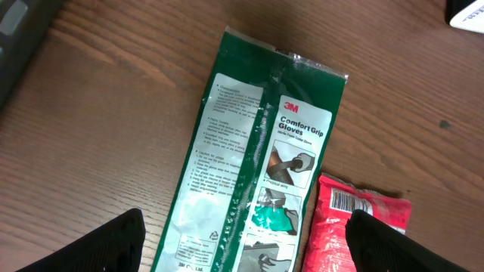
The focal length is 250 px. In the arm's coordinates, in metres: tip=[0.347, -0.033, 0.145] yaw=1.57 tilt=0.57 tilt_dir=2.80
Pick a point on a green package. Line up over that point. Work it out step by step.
Green package: pixel (257, 152)
Where the gripper would land: (212, 183)
Gap right in the picture ≈ 0.043 m
Gap up in the picture ≈ 0.030 m
Picture right, in the arm's axes = (cos(yaw), sin(yaw)) = (cos(1.57), sin(1.57)) = (0.001, 1.000)
Picture up, in the arm's axes = (-sin(yaw), cos(yaw)) = (-1.000, 0.001)
Move = gap right × picture right + gap up × picture up = 0.043 × (0.001, 1.000) + 0.030 × (-1.000, 0.001) = (-0.030, 0.043) m
Target = tip + move = (0.347, -0.033) + (-0.030, 0.043) = (0.317, 0.010) m
Length of the move = √((-0.030)² + 0.043²) = 0.052 m
Lined up before moving (within 0.02 m)? 0.052 ≥ 0.02, so no
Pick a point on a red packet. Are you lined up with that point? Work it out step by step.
Red packet: pixel (333, 233)
Where the gripper would land: (212, 183)
Gap right in the picture ≈ 0.116 m
Gap up in the picture ≈ -0.048 m
Picture right, in the arm's axes = (cos(yaw), sin(yaw)) = (cos(1.57), sin(1.57)) = (0.001, 1.000)
Picture up, in the arm's axes = (-sin(yaw), cos(yaw)) = (-1.000, 0.001)
Move = gap right × picture right + gap up × picture up = 0.116 × (0.001, 1.000) + (-0.048) × (-1.000, 0.001) = (0.048, 0.116) m
Target = tip + move = (0.347, -0.033) + (0.048, 0.116) = (0.395, 0.083) m
Length of the move = √(0.048² + 0.116²) = 0.126 m
Lined up (within 0.02 m)? 0.126 ≥ 0.02, so no
